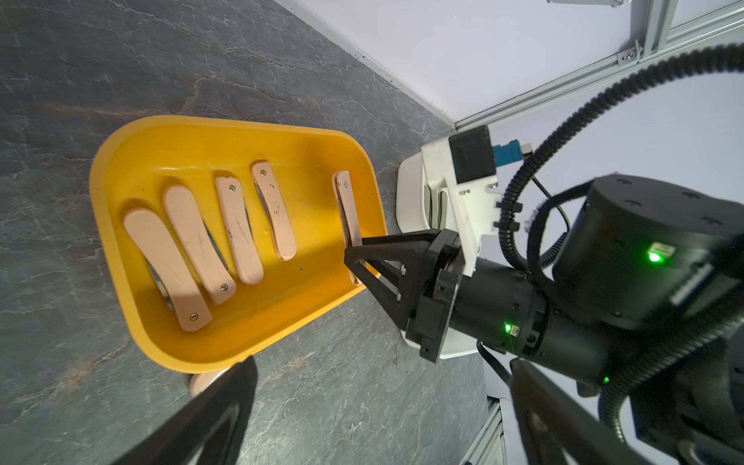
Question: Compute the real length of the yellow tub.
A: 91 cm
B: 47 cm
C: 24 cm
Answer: C

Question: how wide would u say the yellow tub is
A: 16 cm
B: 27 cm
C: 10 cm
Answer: A

